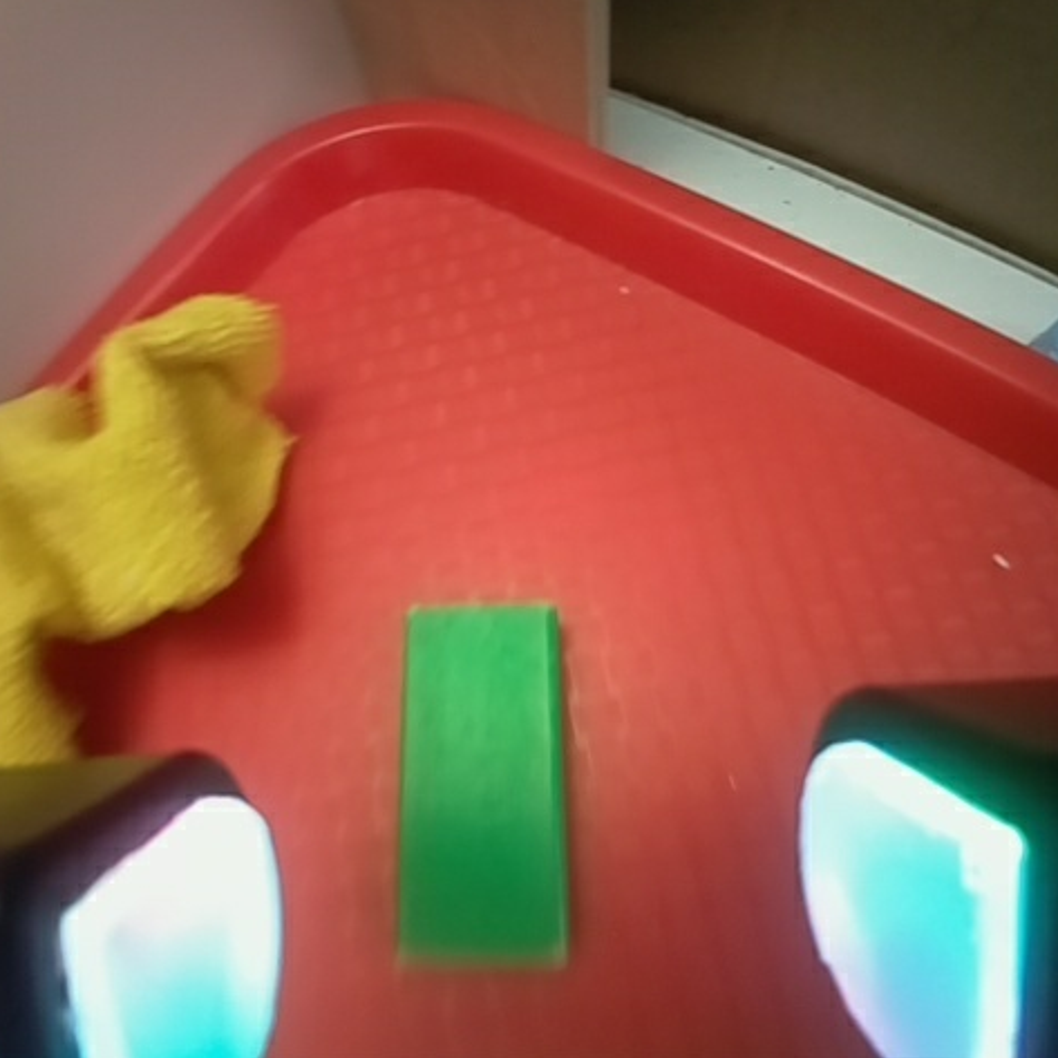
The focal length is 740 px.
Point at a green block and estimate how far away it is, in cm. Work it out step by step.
Pixel: (482, 754)
Endpoints: (483, 607), (483, 962)
Span in the image = 962 - 607 = 355 px
Real span ≈ 6.2 cm
Distance from the camera = focal length × real span / span in the image = 740 × 6.2 / 355 = 12.9 cm
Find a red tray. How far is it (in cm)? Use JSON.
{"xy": [786, 486], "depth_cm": 16.5}
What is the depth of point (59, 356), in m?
0.180
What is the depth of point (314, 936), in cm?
14.2
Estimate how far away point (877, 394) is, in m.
0.171
